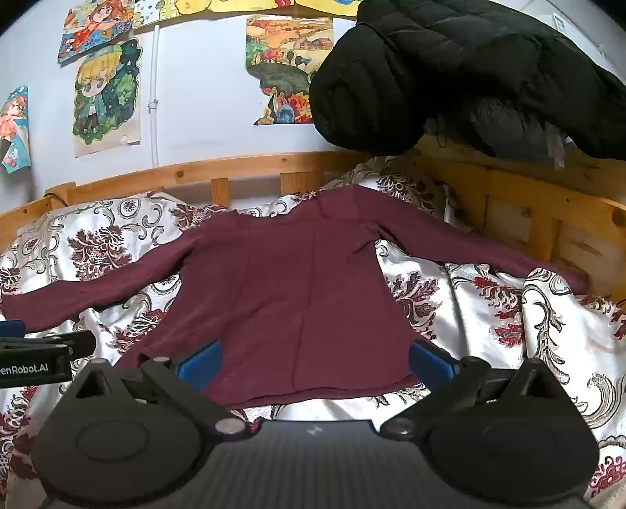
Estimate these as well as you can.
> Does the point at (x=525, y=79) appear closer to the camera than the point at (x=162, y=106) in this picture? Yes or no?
Yes
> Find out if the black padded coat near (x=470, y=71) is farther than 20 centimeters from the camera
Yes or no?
Yes
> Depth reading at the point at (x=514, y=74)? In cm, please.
24.0 centimeters
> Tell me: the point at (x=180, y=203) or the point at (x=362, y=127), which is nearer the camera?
The point at (x=362, y=127)
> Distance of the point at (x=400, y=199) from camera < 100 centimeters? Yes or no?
Yes
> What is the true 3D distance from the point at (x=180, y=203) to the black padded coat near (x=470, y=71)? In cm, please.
73.3 centimeters
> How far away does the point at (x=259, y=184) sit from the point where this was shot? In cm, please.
77.0 centimeters
